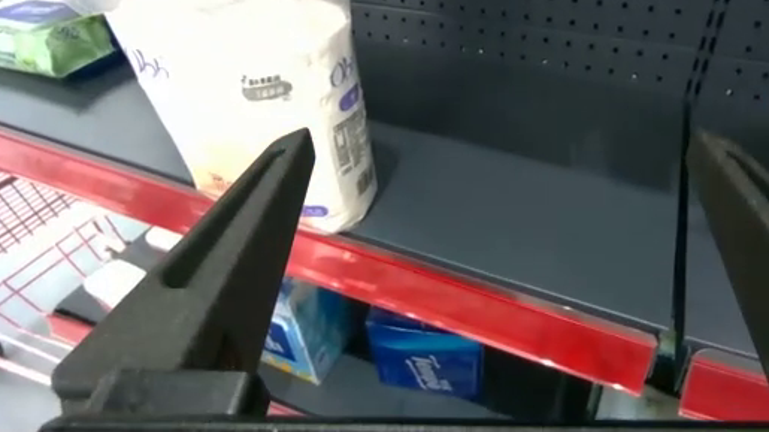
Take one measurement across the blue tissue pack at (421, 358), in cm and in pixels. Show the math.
Real size: about 14.1 cm
Edges: (369, 341), (481, 378)
Size in the image = sqrt((481 - 369)^2 + (378 - 341)^2) = 118 px
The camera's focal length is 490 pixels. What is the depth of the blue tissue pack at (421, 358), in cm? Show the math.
Distance = focal length * real size / size in the image = 490 * 14.1 / 118 = 58.6 cm
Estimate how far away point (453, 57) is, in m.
0.562
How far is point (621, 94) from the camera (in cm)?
50.5
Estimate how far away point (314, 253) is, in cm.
36.6
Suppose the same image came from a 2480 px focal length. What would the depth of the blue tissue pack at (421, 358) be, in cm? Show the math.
Distance = focal length * real size / size in the image = 2480 * 14.1 / 118 = 296.3 cm
